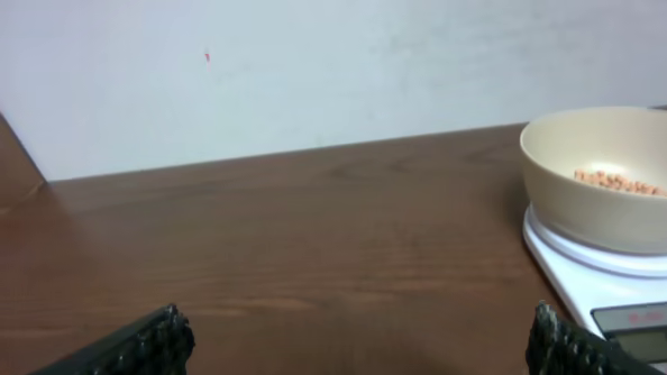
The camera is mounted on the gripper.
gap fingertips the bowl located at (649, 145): 36.7 cm
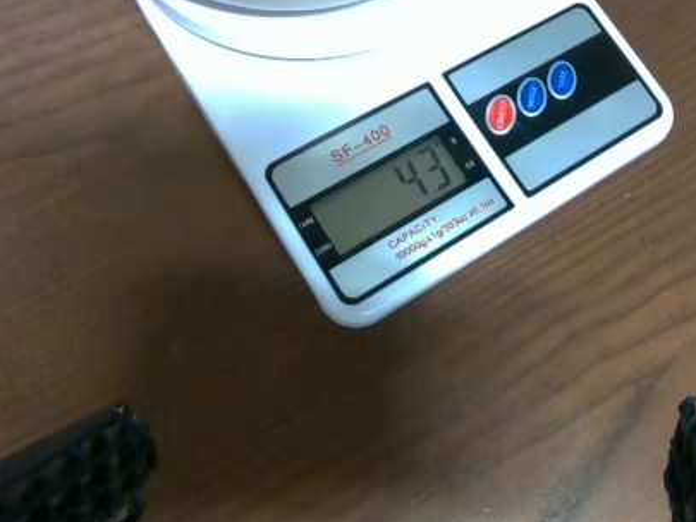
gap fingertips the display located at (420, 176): 11.2 cm
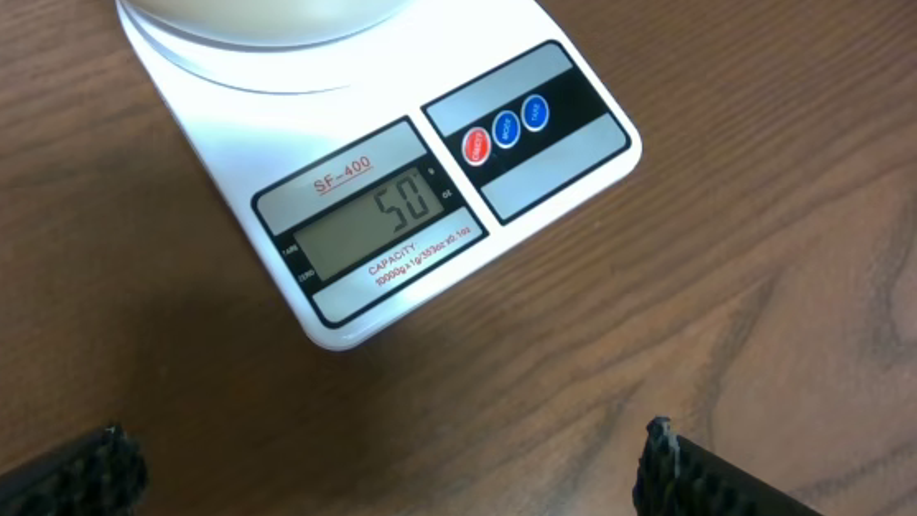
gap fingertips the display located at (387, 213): 11.0 cm
